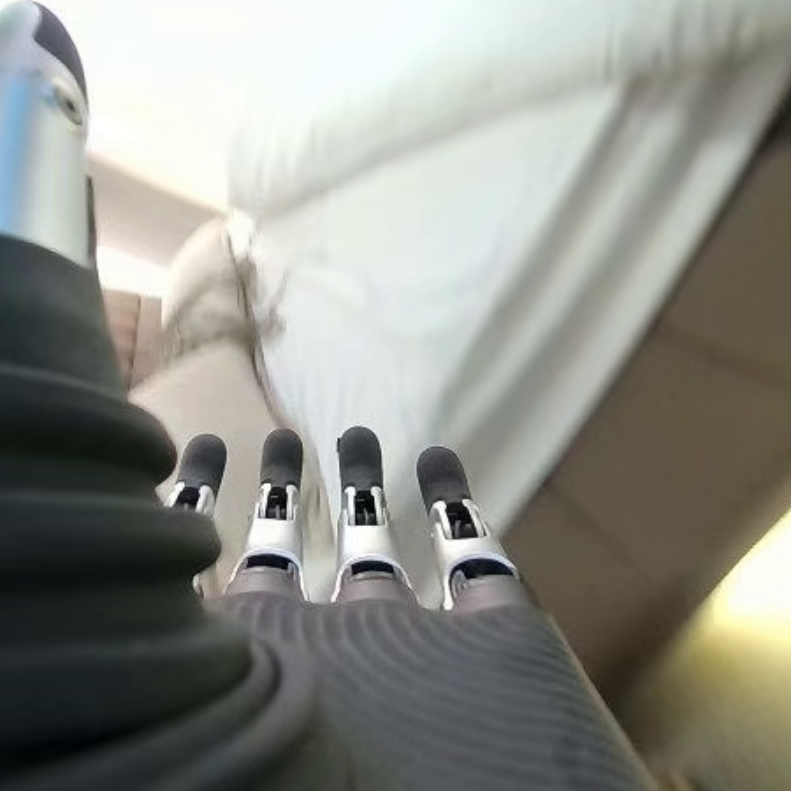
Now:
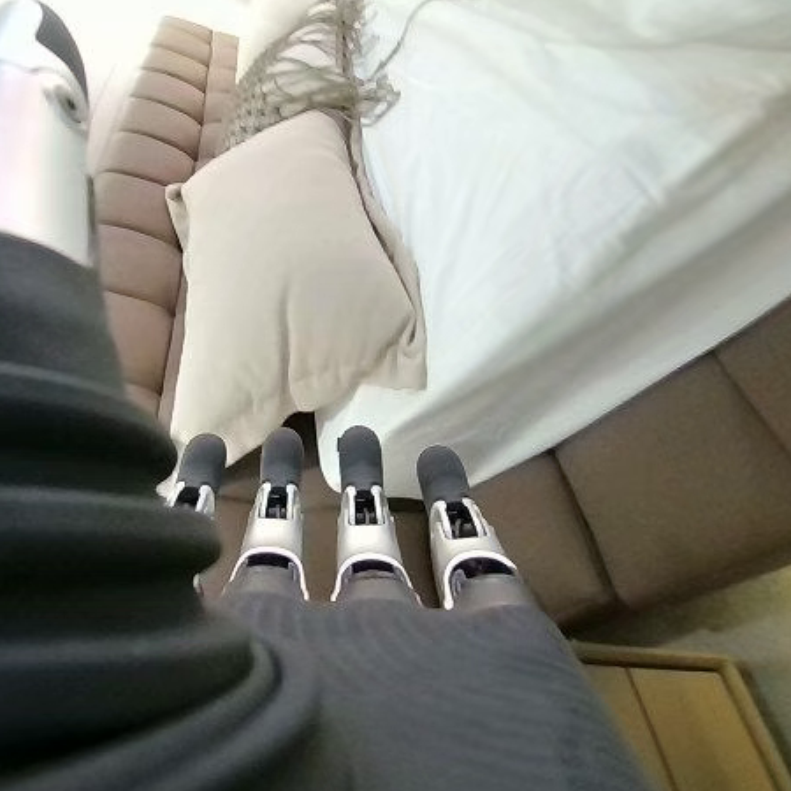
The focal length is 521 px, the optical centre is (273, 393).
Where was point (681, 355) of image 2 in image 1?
[532, 491]
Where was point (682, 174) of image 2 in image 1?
[476, 362]
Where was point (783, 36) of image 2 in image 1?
[506, 273]
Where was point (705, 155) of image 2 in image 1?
[486, 349]
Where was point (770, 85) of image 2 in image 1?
[508, 302]
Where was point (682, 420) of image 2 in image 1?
[551, 543]
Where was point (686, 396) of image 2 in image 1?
[547, 522]
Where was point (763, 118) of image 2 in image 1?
[512, 322]
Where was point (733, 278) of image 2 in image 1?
[541, 426]
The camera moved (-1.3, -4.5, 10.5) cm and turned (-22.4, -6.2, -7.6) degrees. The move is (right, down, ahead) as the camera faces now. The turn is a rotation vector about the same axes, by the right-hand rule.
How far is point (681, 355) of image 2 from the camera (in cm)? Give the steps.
Same point in image 1: (532, 491)
Lens distortion: small
Without the rotation = (532, 491) rotated by (22.4, 6.2, 7.6) degrees = (601, 324)
Disparity in x = 601 - 681 = -80 px
Pixels from centre = 601 - 273 = 328 px
Depth = (focal length × move right - pixels from centre × move ahead) / disparity = (521 × (-1.3) - 328 × 10.5) / (-80) = (-677.3 - 3444) / (-80) = -4121.3 / (-80) = 51.5 cm
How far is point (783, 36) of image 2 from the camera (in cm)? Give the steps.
Same point in image 1: (506, 273)
Lens distortion: too large to triangulate
Estimated depth ≈ 34.2 cm
